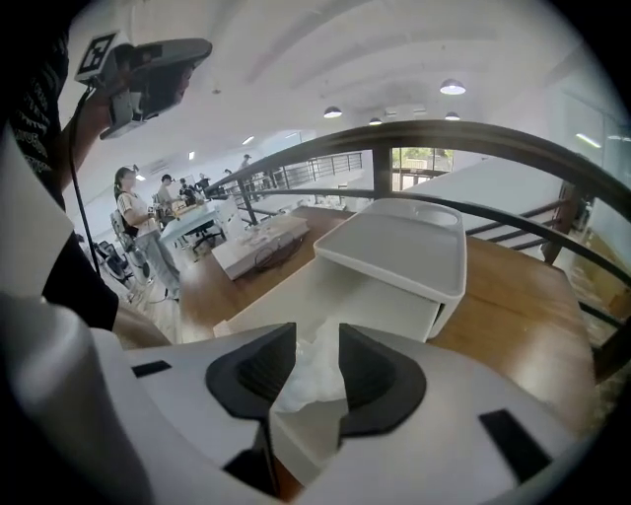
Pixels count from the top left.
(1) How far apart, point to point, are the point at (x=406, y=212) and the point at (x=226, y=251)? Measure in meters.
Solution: ~0.46 meters
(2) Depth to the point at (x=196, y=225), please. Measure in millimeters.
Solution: ~1189 millimeters
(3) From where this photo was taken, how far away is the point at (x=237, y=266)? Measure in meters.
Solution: ~0.34 meters
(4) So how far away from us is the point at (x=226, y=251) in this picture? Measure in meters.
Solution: ~0.39 meters
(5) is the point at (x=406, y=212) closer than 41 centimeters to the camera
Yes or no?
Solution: yes
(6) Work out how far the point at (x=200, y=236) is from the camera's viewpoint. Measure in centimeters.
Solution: ~279 centimeters
